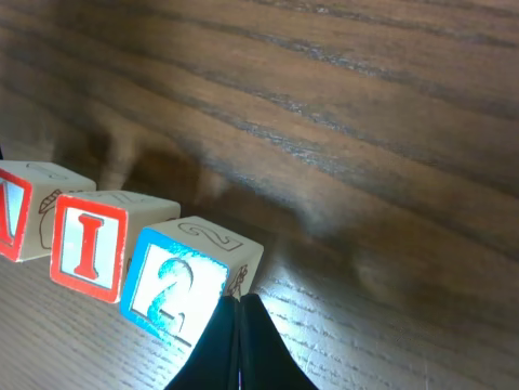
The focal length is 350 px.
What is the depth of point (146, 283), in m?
0.099
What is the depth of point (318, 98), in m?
0.110
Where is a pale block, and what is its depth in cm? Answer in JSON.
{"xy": [196, 260], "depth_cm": 9.3}
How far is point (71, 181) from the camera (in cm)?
13.0
